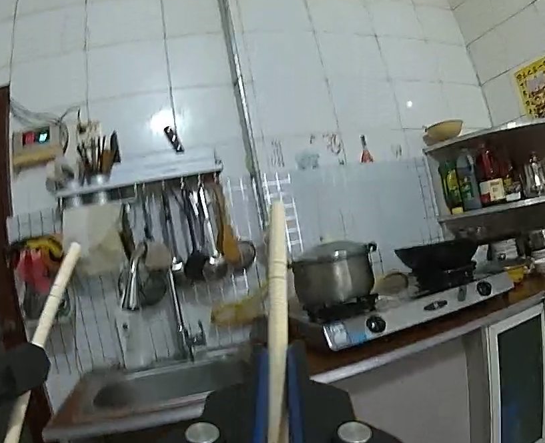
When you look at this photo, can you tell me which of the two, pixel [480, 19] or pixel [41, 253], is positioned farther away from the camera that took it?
Pixel [480, 19] is the more distant one.
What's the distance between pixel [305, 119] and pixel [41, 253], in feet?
Around 3.7ft, point to point.
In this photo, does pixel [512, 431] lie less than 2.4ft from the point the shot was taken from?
No.
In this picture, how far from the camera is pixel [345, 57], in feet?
5.7ft or so.
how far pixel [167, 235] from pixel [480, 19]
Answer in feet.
approx 6.3ft
